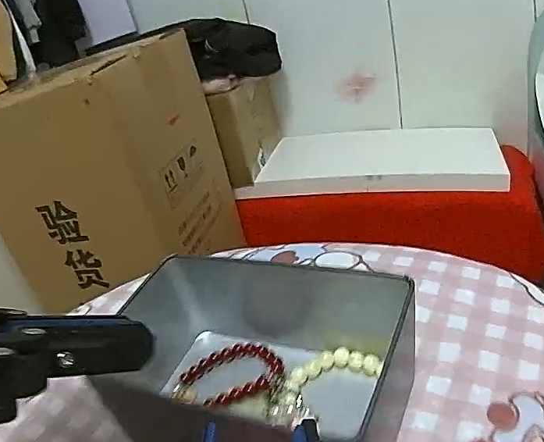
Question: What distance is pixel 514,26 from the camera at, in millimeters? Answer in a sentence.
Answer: Relative to the camera, pixel 514,26 sits at a depth of 1099 mm.

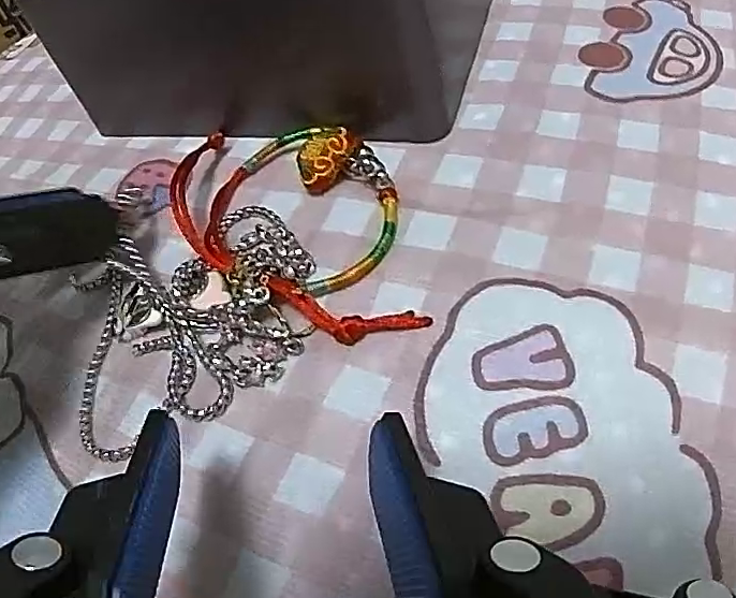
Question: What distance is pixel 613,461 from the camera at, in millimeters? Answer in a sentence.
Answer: Relative to the camera, pixel 613,461 sits at a depth of 124 mm.

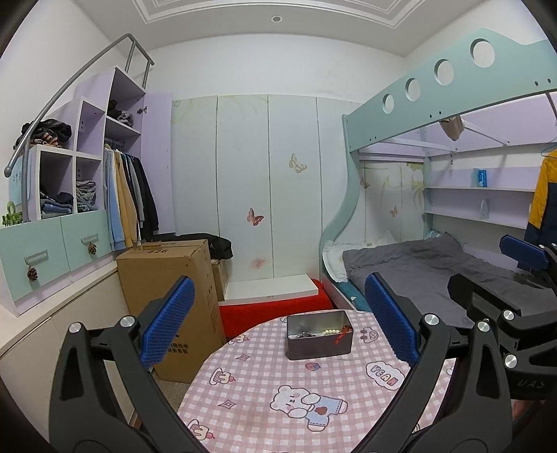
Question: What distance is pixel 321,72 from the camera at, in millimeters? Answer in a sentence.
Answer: Relative to the camera, pixel 321,72 sits at a depth of 1553 mm.

